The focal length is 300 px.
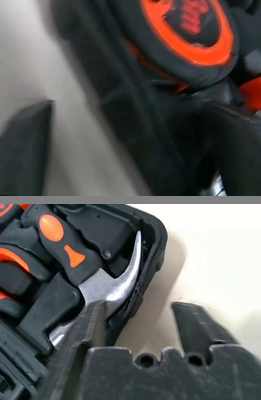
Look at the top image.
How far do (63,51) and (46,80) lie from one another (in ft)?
0.045

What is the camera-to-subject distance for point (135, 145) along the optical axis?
0.099 meters

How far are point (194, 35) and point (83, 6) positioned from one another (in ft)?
0.138

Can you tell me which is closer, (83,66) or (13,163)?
(13,163)

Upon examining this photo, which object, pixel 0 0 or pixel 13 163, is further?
pixel 0 0

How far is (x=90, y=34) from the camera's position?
95mm

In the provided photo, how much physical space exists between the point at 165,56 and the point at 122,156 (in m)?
0.040

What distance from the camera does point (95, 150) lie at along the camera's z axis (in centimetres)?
10.6

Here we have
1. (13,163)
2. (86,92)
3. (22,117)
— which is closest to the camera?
(13,163)

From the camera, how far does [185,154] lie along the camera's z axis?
9.8 cm

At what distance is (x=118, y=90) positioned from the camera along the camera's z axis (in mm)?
97

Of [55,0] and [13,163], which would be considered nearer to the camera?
[13,163]

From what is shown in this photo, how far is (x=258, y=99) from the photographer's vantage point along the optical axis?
5.12 inches

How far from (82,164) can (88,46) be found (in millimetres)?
40

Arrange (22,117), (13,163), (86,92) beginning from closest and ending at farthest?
(13,163), (22,117), (86,92)

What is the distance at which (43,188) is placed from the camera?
9.0 centimetres

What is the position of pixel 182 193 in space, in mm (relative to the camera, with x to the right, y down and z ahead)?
(16, 29, 93)

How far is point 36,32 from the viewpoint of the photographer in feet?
0.352

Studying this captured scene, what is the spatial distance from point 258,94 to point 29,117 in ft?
0.312

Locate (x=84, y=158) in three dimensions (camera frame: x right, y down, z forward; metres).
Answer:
(-0.016, 0.021, 0.104)

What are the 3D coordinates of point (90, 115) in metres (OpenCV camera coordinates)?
(-0.015, 0.006, 0.109)

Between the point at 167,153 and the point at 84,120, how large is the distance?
3.3 centimetres

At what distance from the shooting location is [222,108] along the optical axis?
99mm
